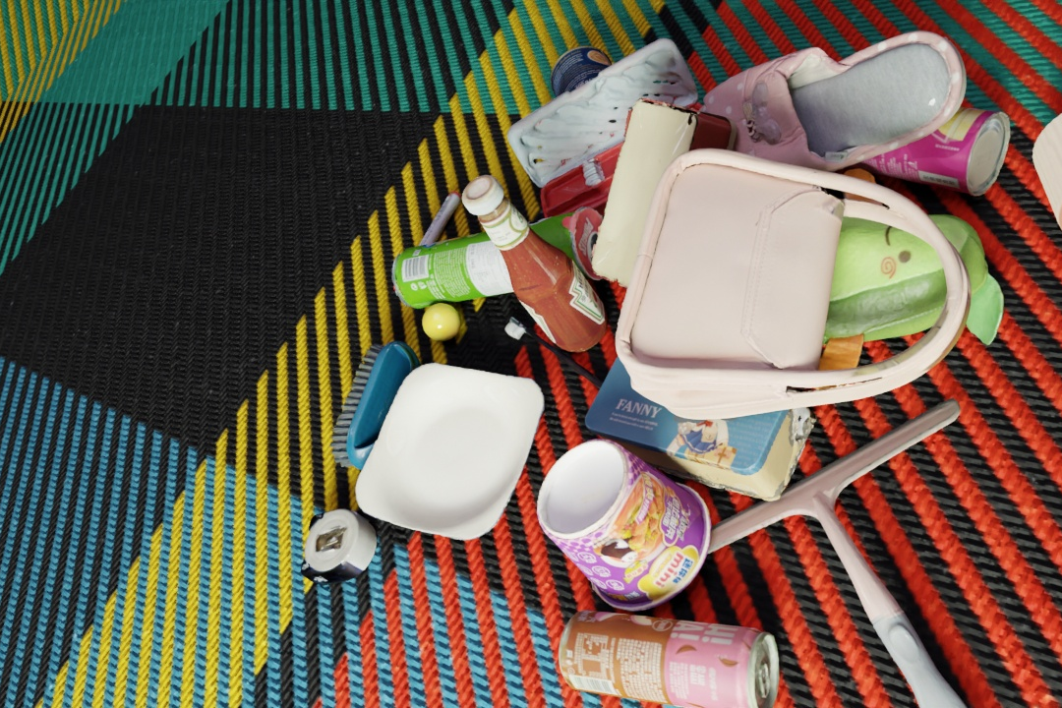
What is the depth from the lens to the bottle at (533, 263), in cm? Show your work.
Edges: (490, 175), (589, 349)
Real size across the line of sight ≈ 18.0 cm
Size in the image = sqrt((589 - 490)^2 + (349 - 175)^2) = 200 px
Focal length ≈ 900 px
Distance from the camera = focal length * real size / size in the image = 900 * 18.0 / 200 = 81.0 cm
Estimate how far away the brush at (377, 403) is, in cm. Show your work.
Edges: (402, 342), (336, 461)
Real size across the line of sight ≈ 13.8 cm
Size in the image = sqrt((402 - 336)^2 + (461 - 342)^2) = 136 px
Distance from the camera = focal length * real size / size in the image = 900 * 13.8 / 136 = 91.3 cm
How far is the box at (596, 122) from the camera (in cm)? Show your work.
Edges: (679, 50), (541, 206)
Real size across the line of sight ≈ 21.6 cm
Size in the image = sqrt((679 - 541)^2 + (206 - 50)^2) = 208 px
Distance from the camera = focal length * real size / size in the image = 900 * 21.6 / 208 = 93.5 cm
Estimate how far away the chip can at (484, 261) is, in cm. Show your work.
Edges: (393, 285), (594, 241)
Real size across the line of sight ≈ 21.2 cm
Size in the image = sqrt((594 - 393)^2 + (285 - 241)^2) = 206 px
Distance from the camera = focal length * real size / size in the image = 900 * 21.2 / 206 = 92.6 cm
